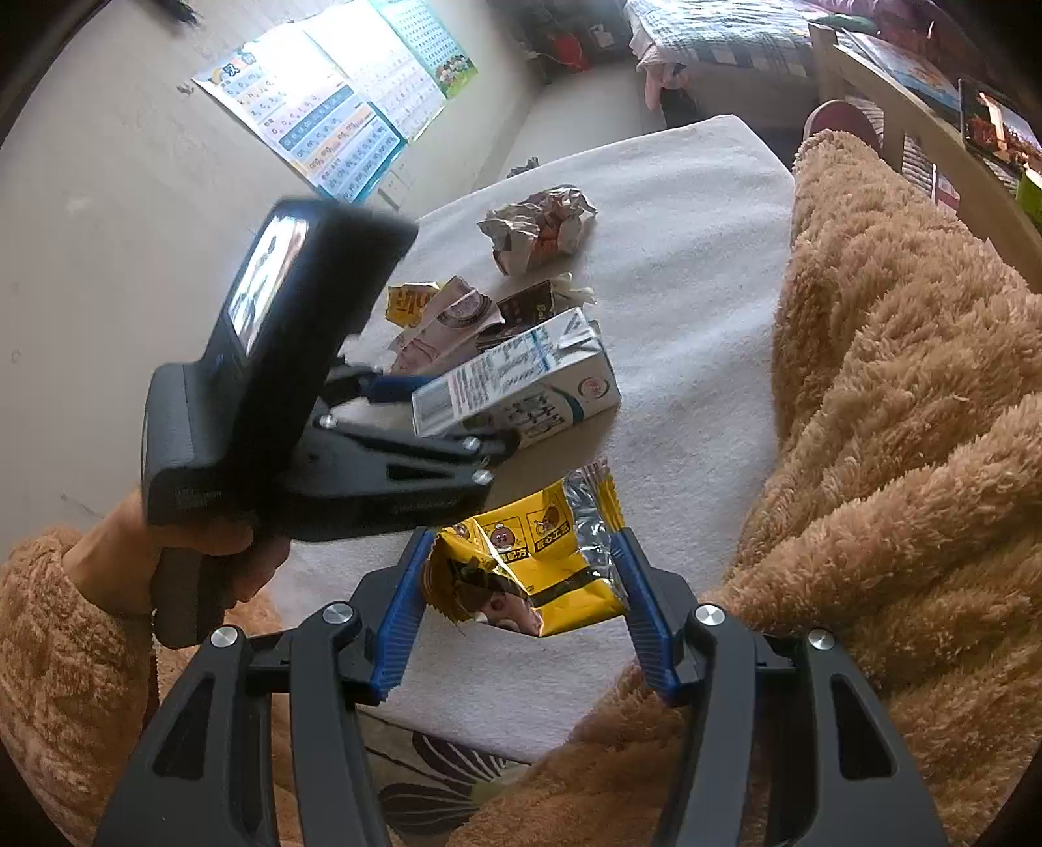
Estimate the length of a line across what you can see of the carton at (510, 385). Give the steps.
Physical span ≈ 6.2 cm
Endpoints: (493, 348), (536, 442)
Apparent span = √((536 − 493)² + (442 − 348)²) = 103 px
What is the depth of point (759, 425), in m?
0.187
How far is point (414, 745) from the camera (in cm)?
19.4
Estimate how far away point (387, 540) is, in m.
0.274
